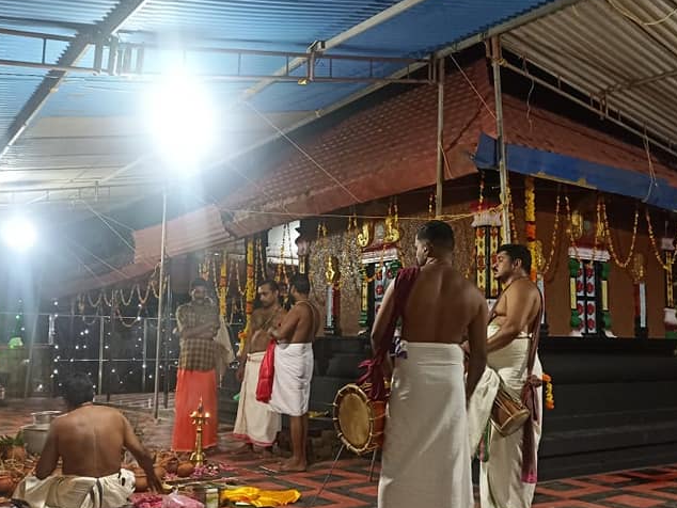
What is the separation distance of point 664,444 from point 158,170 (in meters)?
8.28

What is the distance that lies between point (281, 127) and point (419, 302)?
645 centimetres

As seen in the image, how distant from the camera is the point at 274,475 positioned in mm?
6756

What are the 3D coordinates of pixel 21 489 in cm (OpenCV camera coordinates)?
(-230, 171, 490)

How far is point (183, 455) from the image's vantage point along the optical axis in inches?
298

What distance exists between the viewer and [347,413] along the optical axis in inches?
174

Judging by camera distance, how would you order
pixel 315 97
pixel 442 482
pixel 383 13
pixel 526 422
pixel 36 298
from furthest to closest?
1. pixel 36 298
2. pixel 315 97
3. pixel 383 13
4. pixel 526 422
5. pixel 442 482

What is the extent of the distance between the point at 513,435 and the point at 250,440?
3809 mm

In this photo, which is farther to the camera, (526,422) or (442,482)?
(526,422)

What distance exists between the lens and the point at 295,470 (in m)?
6.99

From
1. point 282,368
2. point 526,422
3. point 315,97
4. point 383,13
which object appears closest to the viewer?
point 526,422

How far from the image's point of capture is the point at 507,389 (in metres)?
5.13

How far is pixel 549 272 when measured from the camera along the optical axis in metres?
9.23

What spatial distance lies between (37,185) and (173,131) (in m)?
4.42

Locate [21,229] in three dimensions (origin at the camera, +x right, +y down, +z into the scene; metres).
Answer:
(-6.91, -0.52, 14.89)

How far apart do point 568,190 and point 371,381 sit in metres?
6.22

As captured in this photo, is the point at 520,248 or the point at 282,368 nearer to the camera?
the point at 520,248

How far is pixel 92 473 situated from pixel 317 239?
707cm

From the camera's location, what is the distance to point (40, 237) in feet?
57.0

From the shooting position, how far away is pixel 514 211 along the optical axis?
8.80 m

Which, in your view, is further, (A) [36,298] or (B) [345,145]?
(A) [36,298]

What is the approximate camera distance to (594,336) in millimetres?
9225

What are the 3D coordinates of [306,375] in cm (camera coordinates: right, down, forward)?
(-34, 131, 733)
